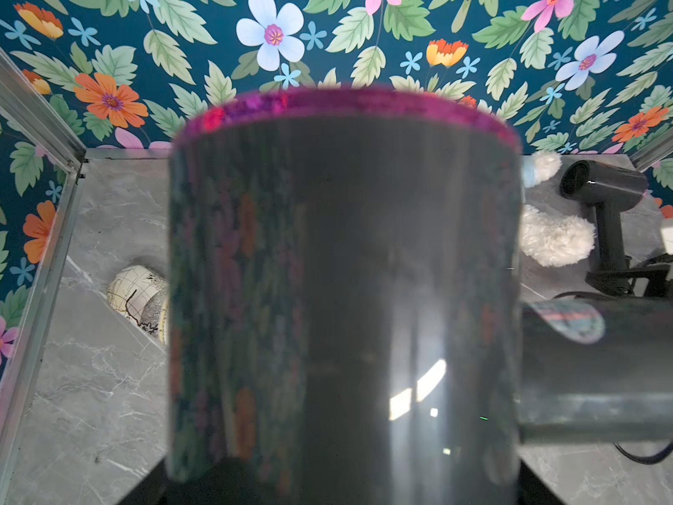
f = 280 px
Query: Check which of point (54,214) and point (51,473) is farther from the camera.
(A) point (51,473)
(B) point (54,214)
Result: B
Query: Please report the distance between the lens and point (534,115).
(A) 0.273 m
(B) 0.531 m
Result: B
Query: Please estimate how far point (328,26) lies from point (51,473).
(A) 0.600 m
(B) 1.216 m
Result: A
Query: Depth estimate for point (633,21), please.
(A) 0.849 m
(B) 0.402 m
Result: B
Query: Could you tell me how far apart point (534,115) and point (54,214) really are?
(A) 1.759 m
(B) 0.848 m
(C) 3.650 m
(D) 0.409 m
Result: B
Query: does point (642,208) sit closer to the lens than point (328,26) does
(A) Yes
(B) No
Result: B
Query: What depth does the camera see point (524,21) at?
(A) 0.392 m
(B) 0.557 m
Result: A
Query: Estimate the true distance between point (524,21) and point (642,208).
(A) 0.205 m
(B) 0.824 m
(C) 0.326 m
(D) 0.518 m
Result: D
